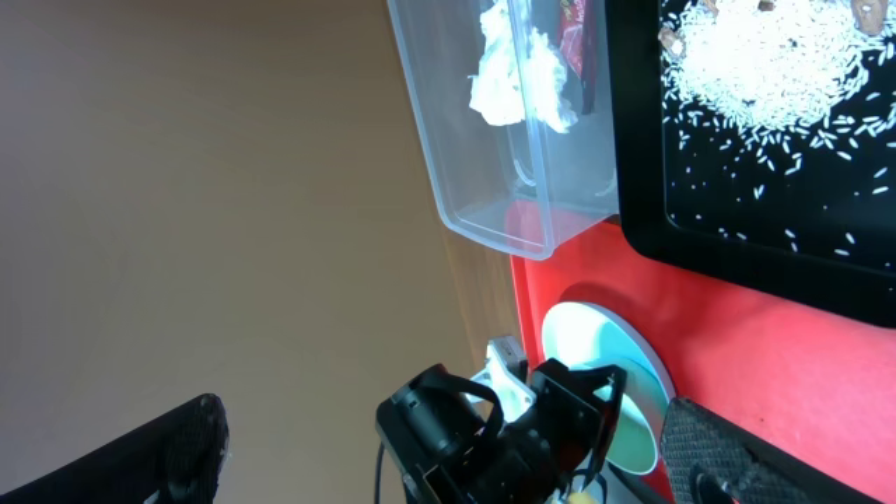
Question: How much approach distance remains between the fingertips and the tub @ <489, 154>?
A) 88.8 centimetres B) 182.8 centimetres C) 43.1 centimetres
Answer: C)

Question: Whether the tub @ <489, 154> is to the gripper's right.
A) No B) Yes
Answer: B)

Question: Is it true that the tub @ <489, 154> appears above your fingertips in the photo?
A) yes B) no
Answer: A)

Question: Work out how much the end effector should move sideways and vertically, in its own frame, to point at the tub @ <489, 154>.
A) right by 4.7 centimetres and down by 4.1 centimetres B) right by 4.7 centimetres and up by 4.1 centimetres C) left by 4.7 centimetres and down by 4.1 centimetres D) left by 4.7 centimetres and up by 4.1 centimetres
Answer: A)

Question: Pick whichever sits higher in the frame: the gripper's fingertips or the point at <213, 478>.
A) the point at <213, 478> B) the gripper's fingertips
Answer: B)

